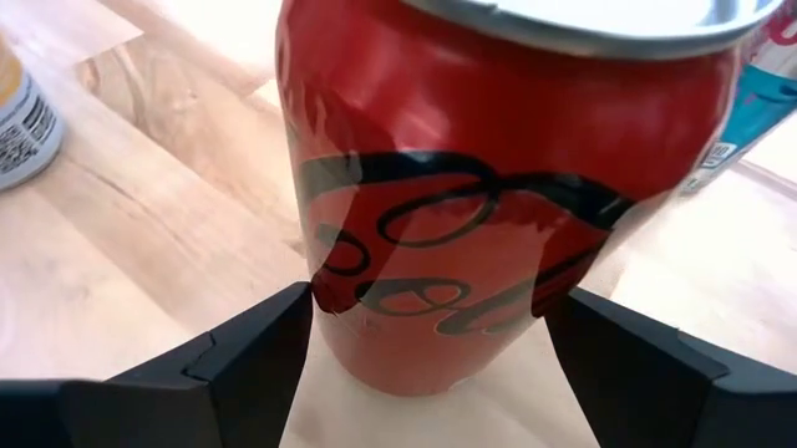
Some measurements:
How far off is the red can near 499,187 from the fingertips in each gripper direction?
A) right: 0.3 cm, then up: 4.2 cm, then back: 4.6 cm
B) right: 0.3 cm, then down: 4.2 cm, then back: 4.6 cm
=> A)
